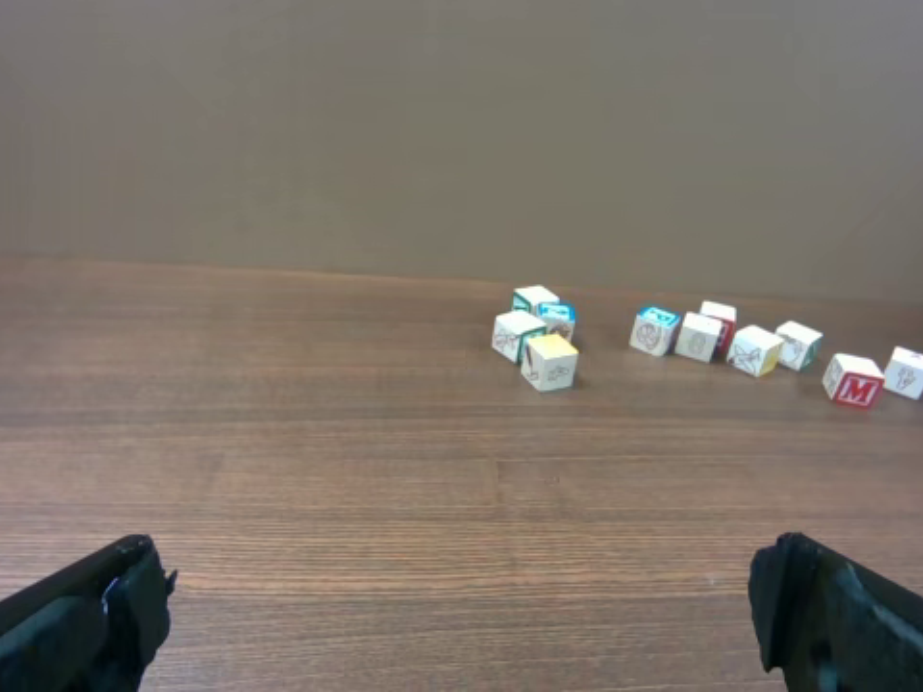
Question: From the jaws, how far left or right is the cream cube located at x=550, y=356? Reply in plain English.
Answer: 6.0 cm to the right to line up with the cream cube located at x=550, y=356.

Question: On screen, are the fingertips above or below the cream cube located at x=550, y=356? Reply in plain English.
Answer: In the photo, the fingertips are below the cream cube located at x=550, y=356.

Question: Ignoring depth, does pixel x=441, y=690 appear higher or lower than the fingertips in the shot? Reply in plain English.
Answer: Pixel x=441, y=690 is lower in the shot.

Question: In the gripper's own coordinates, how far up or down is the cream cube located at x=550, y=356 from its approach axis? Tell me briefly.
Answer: Go 13.6 cm down.

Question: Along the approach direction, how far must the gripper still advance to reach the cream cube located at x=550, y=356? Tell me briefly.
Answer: Close to 34.0 cm.

